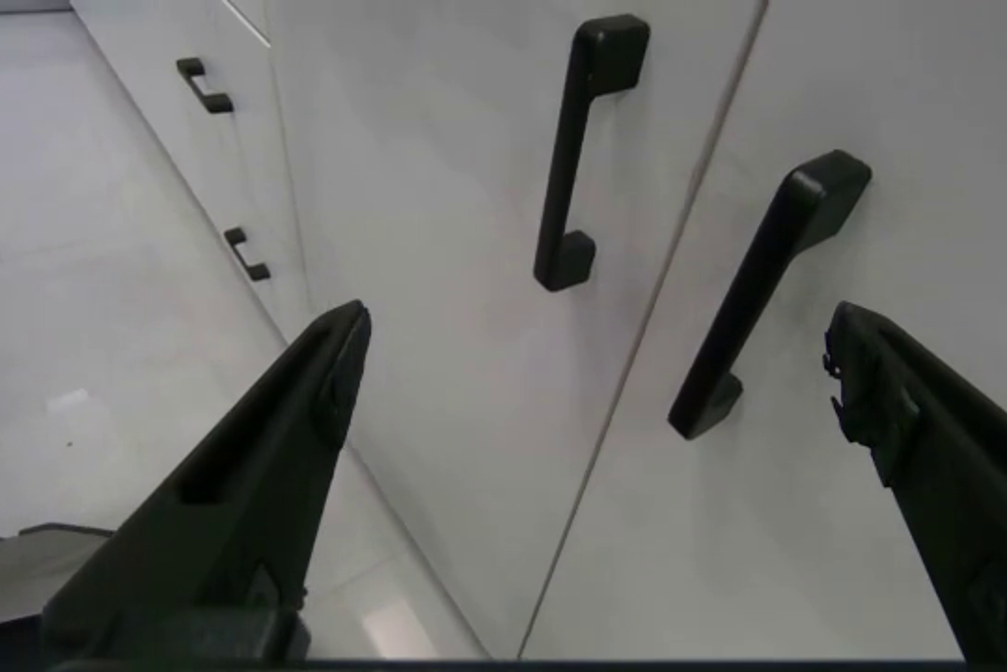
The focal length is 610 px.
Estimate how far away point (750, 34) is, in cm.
14.5
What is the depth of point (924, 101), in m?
0.12
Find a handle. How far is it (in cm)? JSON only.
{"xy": [819, 193], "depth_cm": 12.3}
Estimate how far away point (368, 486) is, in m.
0.78
